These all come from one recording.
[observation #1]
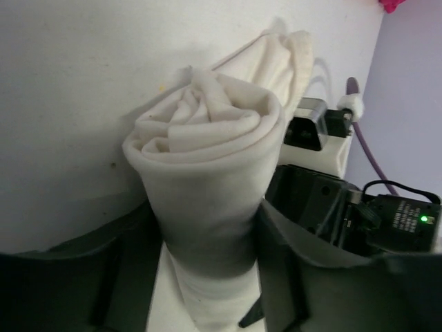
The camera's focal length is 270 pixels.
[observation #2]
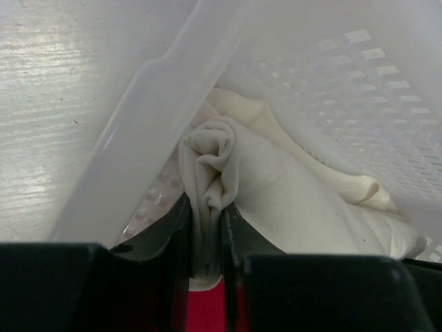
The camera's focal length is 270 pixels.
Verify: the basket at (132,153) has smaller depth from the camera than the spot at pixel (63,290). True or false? False
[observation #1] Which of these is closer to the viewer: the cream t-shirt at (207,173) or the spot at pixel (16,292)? The spot at pixel (16,292)
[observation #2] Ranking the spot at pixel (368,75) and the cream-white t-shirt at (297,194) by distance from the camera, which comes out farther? The spot at pixel (368,75)
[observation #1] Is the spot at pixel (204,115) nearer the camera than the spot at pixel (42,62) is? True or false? False
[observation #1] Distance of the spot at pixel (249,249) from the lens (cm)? 13.2cm
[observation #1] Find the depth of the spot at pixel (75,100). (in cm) 9.8cm
